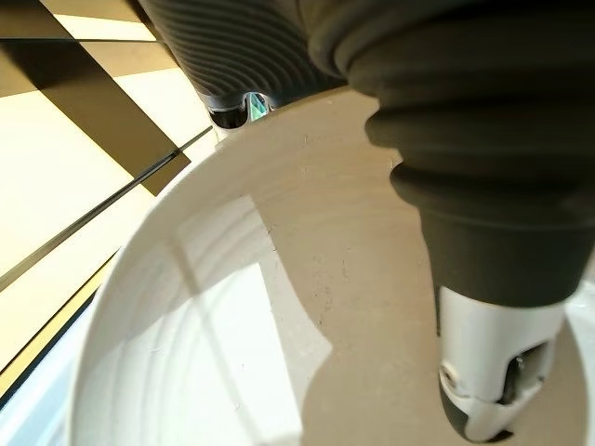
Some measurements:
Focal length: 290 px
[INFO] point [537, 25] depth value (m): 0.040
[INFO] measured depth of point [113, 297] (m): 0.094
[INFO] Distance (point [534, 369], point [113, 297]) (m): 0.118
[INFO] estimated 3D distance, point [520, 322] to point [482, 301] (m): 0.008
